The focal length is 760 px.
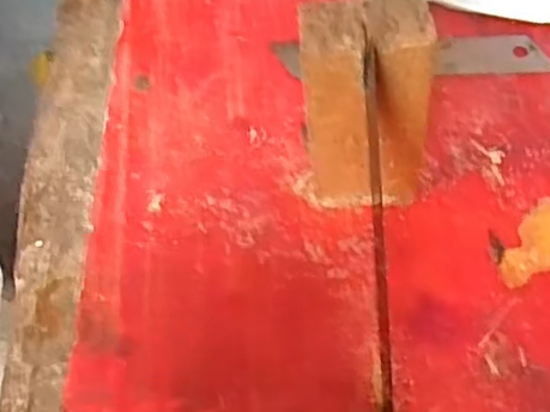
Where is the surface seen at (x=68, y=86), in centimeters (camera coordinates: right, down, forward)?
(-7.5, -4.4, 29.3)

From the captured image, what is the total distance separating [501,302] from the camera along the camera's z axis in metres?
0.224

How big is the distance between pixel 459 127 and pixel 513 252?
49 mm

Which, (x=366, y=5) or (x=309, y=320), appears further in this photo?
(x=309, y=320)

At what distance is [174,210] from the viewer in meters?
0.250

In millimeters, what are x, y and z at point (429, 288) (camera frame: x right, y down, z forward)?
(47, 25, 228)

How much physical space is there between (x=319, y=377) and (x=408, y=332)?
2.9 centimetres

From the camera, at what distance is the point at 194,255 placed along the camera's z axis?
240 mm

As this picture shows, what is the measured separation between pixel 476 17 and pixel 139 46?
0.408 ft

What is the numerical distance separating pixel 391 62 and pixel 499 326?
88 millimetres

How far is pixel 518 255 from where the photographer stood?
0.758ft

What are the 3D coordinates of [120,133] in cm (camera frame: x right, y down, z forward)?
(-5.2, -2.5, 26.6)

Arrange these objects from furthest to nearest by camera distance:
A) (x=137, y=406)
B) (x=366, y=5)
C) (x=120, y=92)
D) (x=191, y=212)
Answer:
(x=120, y=92)
(x=191, y=212)
(x=137, y=406)
(x=366, y=5)

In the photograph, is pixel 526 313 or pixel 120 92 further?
pixel 120 92

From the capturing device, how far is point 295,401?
21.5 centimetres

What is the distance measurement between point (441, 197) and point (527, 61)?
2.59 inches

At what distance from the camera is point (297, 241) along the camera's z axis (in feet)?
0.785

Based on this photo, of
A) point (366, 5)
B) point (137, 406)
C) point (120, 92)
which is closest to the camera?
point (366, 5)

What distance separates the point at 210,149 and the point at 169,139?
0.015 meters

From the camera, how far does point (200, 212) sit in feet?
0.816

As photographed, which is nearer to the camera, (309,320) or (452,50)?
(309,320)

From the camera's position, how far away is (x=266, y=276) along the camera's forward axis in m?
0.235

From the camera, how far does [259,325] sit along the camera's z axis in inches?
8.95
